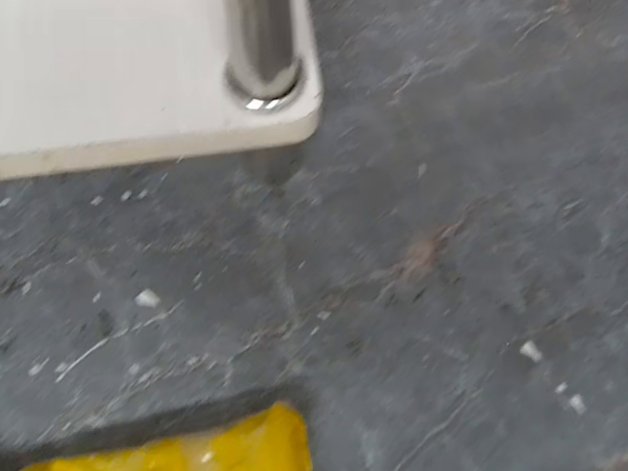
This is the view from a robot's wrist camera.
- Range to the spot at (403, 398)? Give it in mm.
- roughly 266 millimetres
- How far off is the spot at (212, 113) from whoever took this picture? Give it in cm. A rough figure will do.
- roughly 23 centimetres
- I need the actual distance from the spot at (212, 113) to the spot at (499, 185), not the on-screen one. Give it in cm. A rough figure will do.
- roughly 14 centimetres
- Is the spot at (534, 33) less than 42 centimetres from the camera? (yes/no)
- yes
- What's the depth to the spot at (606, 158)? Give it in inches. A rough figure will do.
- roughly 12 inches
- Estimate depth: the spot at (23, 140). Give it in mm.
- roughly 225 millimetres
